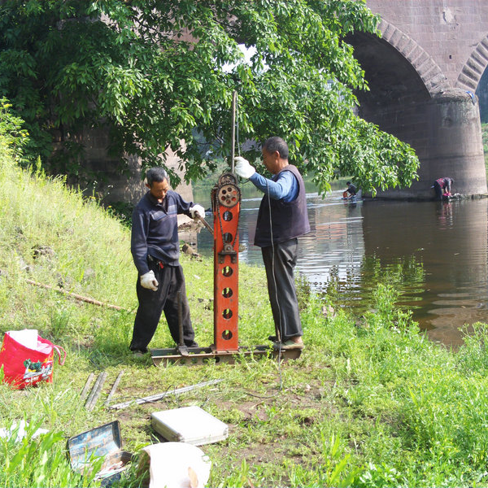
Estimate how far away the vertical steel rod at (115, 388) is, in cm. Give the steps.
Opposite edges: (122, 370), (105, 406)
Physical span ≈ 29.1 cm
Apparent span = √((122 - 105)² + (406 - 370)²) = 40 px
Focal length ≈ 620 px
Depth = focal length × physical span / apparent span = 620 × 29.1 / 40 = 451.1 cm
